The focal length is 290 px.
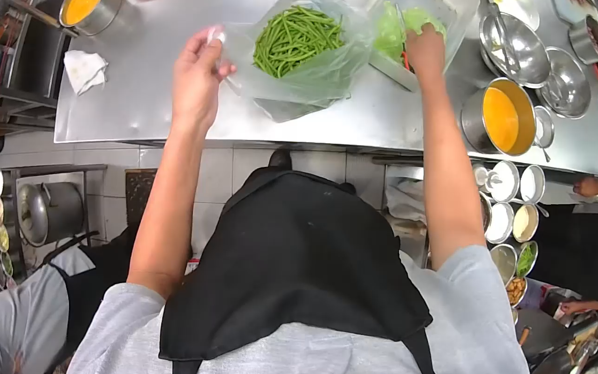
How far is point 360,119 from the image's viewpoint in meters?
0.679

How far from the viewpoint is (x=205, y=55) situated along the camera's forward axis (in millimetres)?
336

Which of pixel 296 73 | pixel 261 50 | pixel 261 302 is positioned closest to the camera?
pixel 261 302

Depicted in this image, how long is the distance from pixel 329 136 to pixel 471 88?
42.8 cm

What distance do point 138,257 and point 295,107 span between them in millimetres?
424

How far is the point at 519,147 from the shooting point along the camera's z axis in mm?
578

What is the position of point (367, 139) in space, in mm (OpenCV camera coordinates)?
(168, -118, 687)

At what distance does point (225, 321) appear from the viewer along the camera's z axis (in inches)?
7.38

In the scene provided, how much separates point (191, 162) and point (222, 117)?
1.163ft

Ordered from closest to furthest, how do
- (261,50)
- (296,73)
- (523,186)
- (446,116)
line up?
1. (446,116)
2. (296,73)
3. (261,50)
4. (523,186)

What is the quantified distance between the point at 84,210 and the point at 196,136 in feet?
4.890

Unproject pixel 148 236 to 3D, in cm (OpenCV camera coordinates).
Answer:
(-21.3, 6.9, 36.2)

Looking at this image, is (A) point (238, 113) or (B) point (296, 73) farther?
(A) point (238, 113)

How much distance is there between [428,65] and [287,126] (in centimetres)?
39.9

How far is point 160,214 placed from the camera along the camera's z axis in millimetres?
353

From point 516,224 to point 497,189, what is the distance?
5.82 inches

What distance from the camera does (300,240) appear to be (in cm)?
27.8

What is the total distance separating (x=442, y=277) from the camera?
0.303 meters

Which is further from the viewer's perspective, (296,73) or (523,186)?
(523,186)

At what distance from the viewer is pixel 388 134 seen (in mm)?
671

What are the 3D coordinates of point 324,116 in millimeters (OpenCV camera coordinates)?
(64, -178, 703)

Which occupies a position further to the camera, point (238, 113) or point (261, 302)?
point (238, 113)

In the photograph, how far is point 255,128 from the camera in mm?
736
